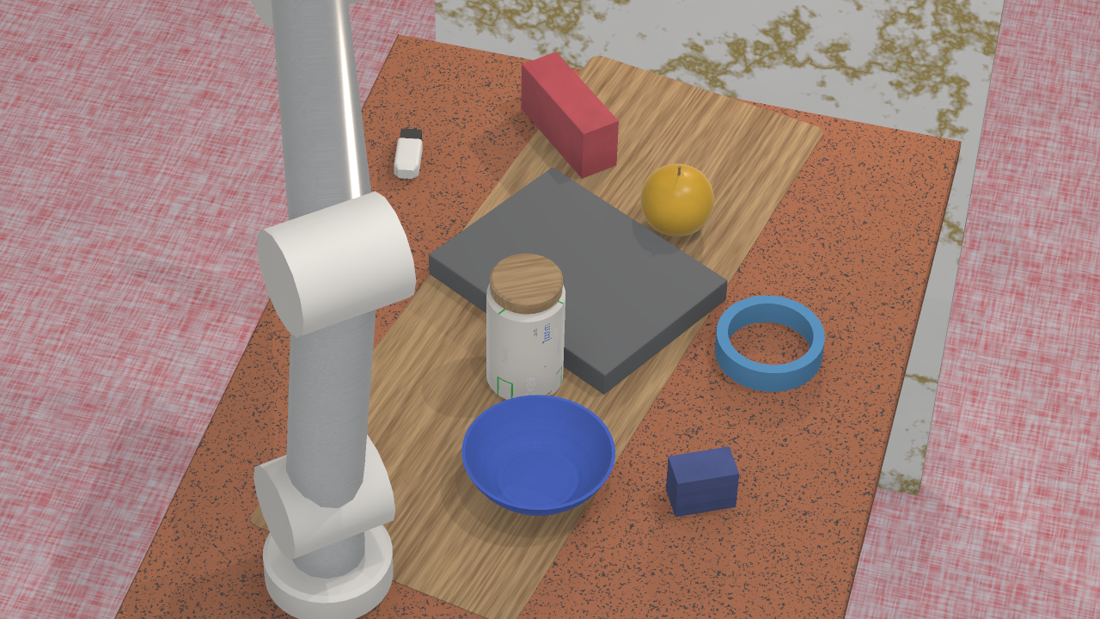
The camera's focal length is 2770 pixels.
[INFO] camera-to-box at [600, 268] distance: 2.50 m.
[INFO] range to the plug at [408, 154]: 2.62 m.
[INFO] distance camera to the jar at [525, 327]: 2.34 m.
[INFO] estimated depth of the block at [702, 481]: 2.31 m.
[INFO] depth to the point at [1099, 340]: 3.46 m.
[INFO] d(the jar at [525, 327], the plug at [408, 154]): 0.34 m.
